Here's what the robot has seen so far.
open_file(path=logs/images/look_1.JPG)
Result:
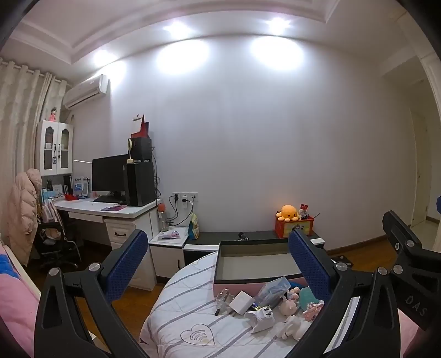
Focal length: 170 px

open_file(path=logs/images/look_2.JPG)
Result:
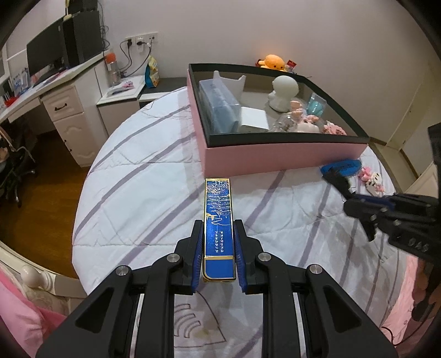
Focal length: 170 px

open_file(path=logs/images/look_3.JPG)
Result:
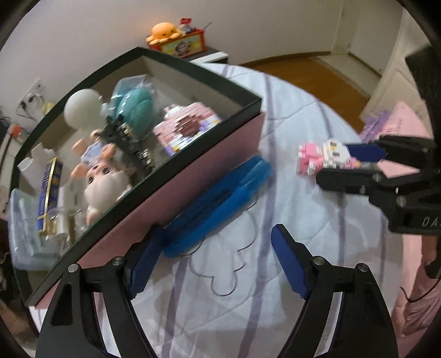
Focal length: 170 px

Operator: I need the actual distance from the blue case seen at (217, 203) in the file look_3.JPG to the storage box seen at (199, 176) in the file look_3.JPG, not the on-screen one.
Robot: ~3 cm
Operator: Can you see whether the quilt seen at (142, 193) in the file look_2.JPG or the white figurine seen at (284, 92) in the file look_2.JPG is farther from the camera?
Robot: the white figurine
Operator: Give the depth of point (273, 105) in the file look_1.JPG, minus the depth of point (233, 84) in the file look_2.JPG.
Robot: 119 cm
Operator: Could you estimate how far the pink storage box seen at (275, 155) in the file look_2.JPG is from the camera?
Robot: ~18 cm
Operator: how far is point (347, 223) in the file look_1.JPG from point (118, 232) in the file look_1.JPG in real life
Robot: ~225 cm
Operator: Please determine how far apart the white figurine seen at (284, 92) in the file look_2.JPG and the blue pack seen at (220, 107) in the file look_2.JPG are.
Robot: ~16 cm
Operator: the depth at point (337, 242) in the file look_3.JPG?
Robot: ~11 cm
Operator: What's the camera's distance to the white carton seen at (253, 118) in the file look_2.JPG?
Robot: ~22 cm
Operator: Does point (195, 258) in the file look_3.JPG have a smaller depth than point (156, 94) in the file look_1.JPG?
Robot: yes
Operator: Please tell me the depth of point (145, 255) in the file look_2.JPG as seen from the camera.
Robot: ~13 cm
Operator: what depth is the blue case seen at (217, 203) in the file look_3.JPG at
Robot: ~12 cm
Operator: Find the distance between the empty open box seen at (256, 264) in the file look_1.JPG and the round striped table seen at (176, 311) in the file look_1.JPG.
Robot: ~31 cm
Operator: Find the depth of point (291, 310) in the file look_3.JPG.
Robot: ~9 cm
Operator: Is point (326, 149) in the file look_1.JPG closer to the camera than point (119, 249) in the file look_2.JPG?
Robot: no
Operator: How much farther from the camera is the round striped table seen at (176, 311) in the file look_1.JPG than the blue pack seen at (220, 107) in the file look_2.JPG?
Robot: 14 cm
